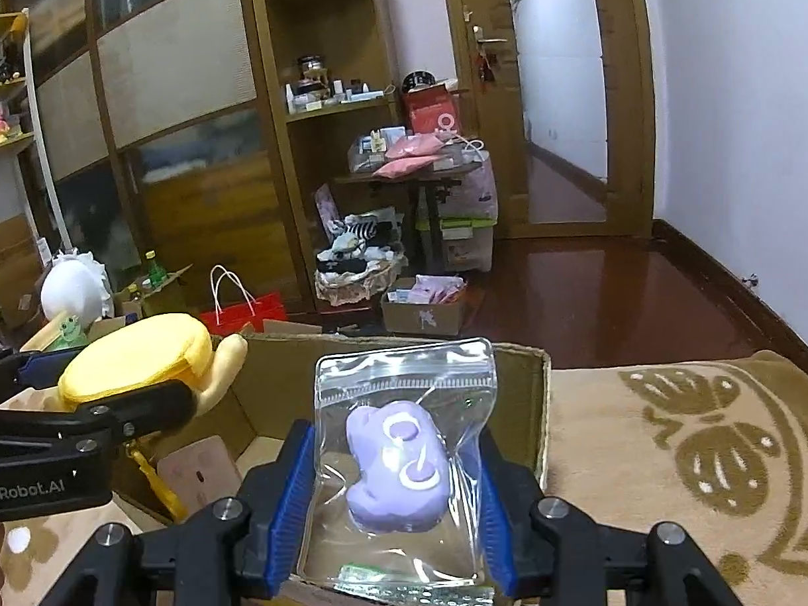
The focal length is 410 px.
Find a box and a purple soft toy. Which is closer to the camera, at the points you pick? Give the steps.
Box: at (403, 318), depth ~ 121.5 cm
Purple soft toy: at (396, 447), depth ~ 10.6 cm
Compare the depths: 10.6 < 121.5
Closer: purple soft toy
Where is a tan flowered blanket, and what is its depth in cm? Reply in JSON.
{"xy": [628, 426], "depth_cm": 27.4}
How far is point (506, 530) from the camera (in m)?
0.07
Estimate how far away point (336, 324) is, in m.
1.27
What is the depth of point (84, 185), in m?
1.34
